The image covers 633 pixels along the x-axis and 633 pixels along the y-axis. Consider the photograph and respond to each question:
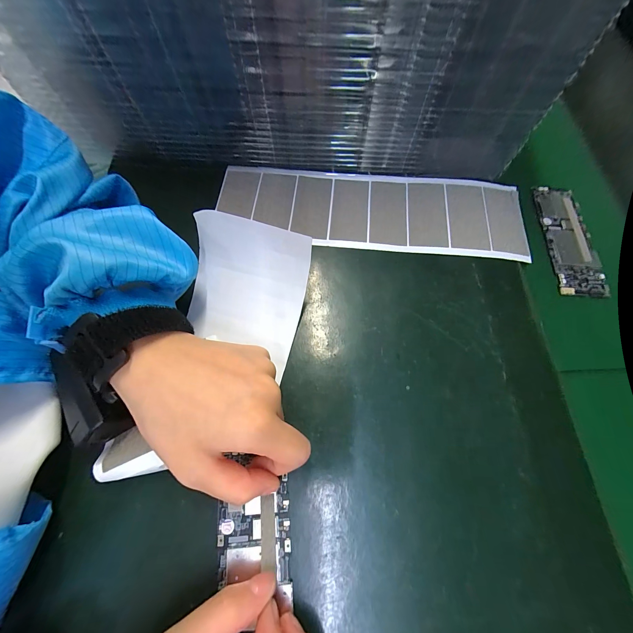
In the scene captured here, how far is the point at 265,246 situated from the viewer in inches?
8.18

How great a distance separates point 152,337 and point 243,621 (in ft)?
0.502

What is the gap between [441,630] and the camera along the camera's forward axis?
0.160 meters

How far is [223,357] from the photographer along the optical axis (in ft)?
0.542

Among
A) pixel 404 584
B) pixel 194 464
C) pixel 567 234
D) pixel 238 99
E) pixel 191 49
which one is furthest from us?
pixel 567 234

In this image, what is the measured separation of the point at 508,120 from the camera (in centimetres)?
23.2

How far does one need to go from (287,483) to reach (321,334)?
0.351ft

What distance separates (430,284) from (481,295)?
4.3cm

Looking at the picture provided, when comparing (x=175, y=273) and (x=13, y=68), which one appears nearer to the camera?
(x=175, y=273)

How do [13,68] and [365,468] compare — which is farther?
[13,68]

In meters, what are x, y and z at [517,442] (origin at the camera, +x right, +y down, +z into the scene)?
(0.142, 0.089, 0.196)

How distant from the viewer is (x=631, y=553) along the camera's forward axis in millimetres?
1364

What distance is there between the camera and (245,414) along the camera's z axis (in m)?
0.146

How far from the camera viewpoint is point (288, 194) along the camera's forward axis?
0.998 feet

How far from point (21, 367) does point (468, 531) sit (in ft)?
0.980

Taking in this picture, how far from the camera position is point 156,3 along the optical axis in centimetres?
18.1

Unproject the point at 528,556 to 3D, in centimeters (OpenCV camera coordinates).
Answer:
(13.3, 15.0, 17.4)

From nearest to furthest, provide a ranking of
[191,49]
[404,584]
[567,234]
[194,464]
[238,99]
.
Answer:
[194,464] < [404,584] < [191,49] < [238,99] < [567,234]

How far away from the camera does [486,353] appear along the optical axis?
8.63 inches

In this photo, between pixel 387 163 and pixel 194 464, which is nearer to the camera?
pixel 194 464

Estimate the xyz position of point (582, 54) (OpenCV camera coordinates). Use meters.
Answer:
(0.178, -0.175, 0.186)

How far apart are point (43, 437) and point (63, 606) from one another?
98 mm

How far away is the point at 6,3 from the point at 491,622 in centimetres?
50.2
